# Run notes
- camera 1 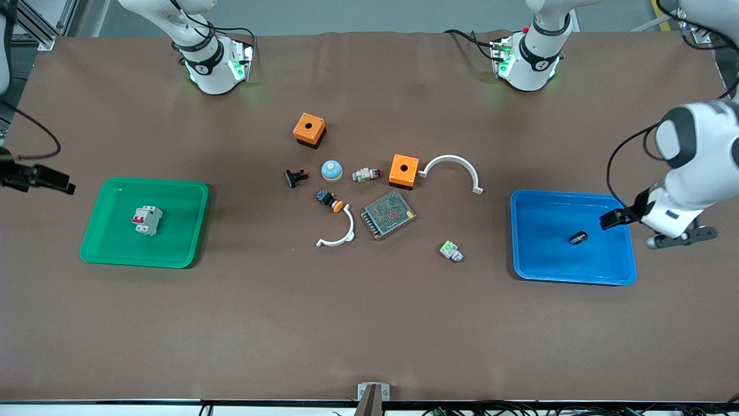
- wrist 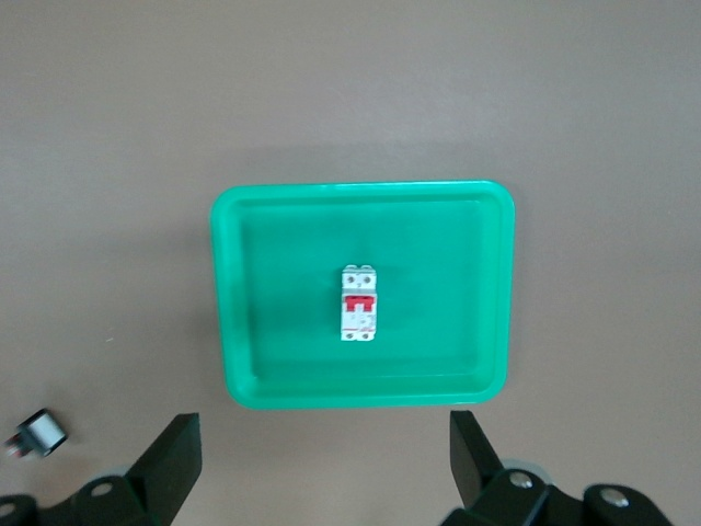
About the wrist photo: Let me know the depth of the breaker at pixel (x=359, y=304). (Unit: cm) The camera is 43.8 cm from the breaker at pixel (x=359, y=304).
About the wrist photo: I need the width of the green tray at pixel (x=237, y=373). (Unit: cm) 33.3 cm
